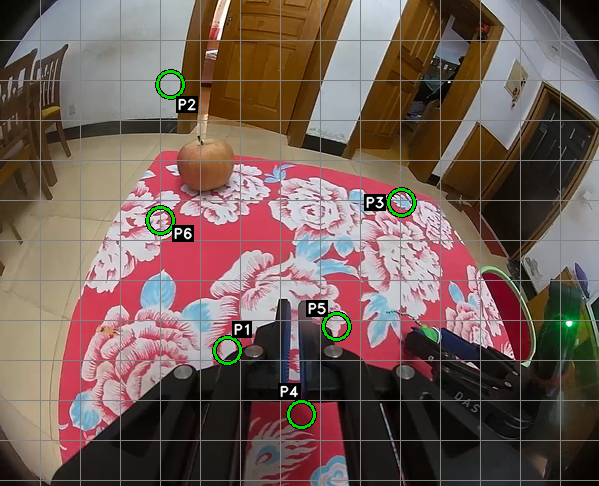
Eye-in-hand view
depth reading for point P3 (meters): 0.38
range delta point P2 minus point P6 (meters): 0.90
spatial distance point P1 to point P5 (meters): 0.09
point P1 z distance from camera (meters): 0.15
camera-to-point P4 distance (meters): 0.13
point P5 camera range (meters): 0.19
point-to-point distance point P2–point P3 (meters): 1.67
